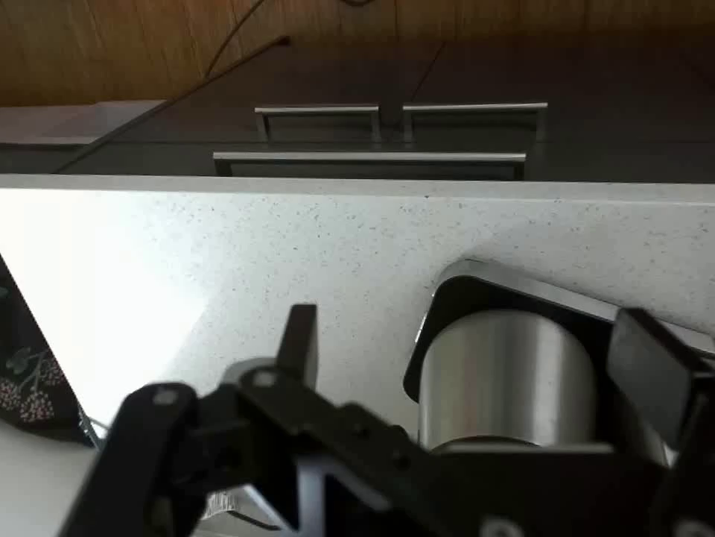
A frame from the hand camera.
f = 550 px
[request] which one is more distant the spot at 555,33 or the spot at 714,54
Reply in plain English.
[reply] the spot at 555,33
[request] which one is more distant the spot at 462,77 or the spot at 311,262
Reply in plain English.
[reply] the spot at 462,77
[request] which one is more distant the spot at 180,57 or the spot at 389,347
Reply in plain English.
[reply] the spot at 180,57
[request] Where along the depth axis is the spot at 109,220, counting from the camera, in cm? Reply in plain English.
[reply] Depth: 59.7 cm.
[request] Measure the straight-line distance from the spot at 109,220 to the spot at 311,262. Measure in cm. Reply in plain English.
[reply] Approximately 23.2 cm.
